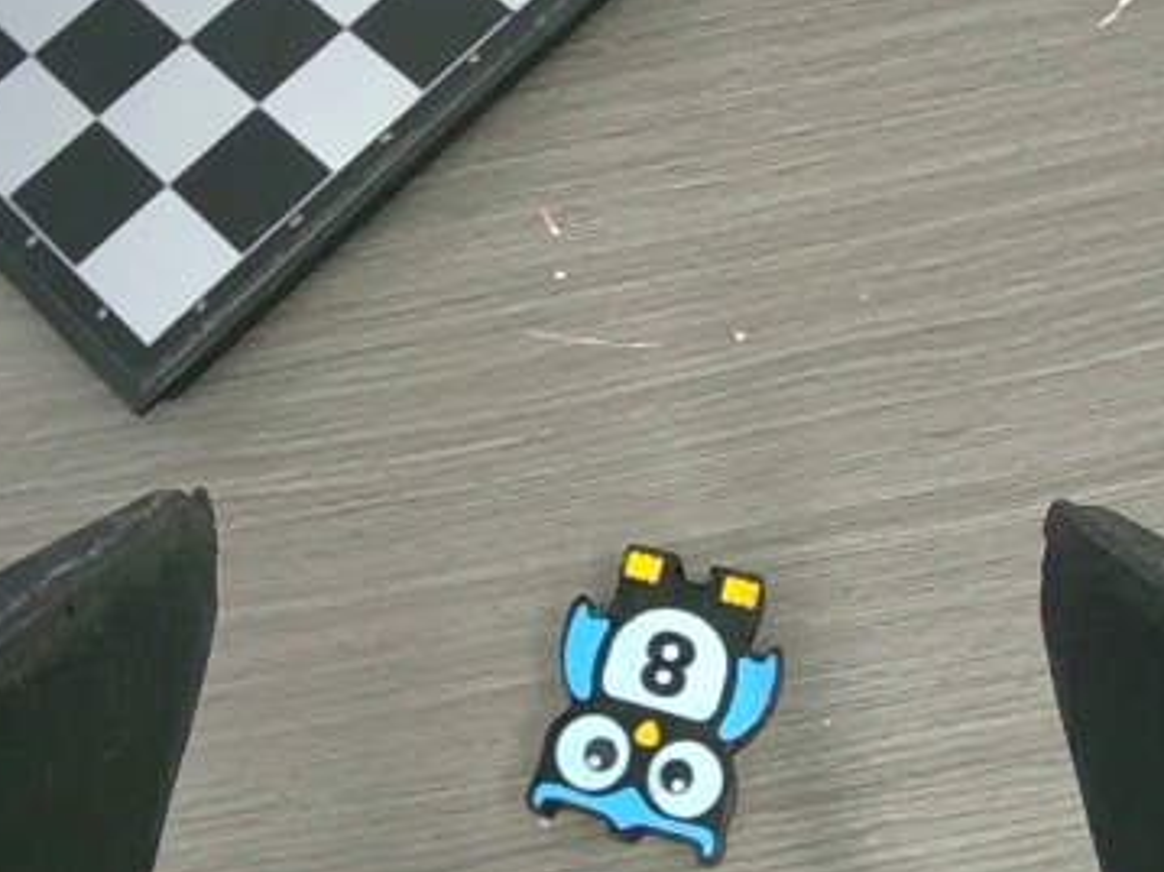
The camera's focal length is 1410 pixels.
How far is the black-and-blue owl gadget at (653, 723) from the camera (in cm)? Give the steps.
Real size ≈ 6.2 cm
Edges: (624, 836), (692, 579)
Apparent size = √((692 - 624)² + (836 - 579)²) = 266 px
Distance from the camera = focal length · real size / apparent size = 1410 · 6.2 / 266 = 32.9 cm
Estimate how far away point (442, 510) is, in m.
0.38
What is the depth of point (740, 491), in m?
0.37
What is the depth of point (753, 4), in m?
0.43
